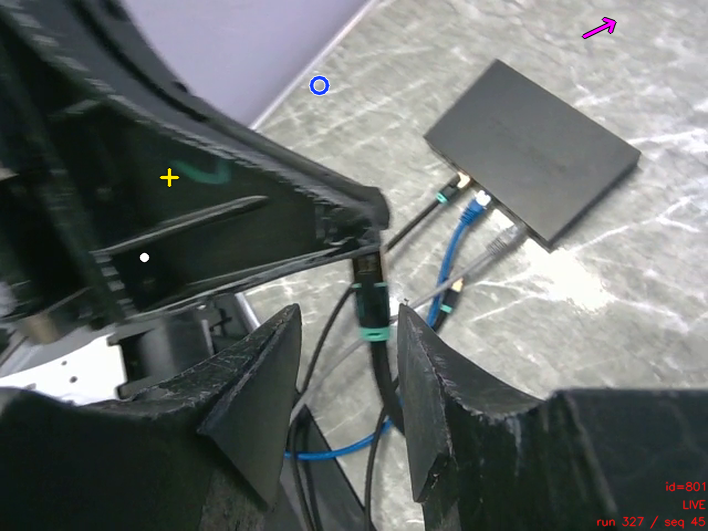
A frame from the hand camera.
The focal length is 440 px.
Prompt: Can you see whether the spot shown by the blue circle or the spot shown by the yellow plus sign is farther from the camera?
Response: The spot shown by the blue circle

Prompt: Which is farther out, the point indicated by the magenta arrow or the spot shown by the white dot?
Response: The point indicated by the magenta arrow

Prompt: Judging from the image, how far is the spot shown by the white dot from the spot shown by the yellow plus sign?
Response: About 27mm

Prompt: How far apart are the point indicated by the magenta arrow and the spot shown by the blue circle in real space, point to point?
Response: About 314mm

